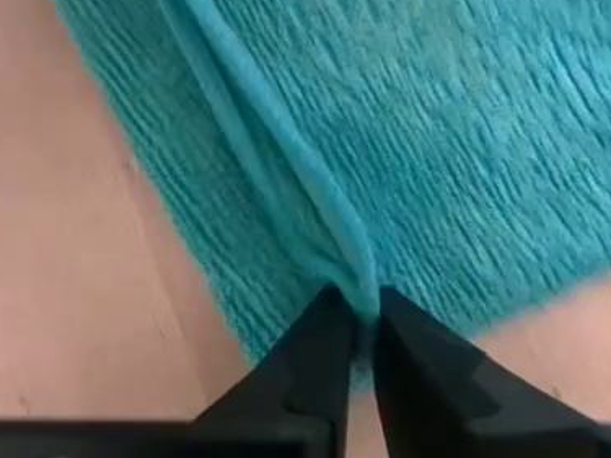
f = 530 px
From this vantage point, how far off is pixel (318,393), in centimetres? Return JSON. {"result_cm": 6.5}
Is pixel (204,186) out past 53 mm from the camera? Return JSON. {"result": true}
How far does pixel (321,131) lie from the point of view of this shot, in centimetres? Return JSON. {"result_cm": 12.1}
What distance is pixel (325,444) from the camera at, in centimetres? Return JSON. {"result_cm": 6.2}
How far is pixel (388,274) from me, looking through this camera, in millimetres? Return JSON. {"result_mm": 117}
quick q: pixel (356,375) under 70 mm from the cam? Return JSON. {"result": false}
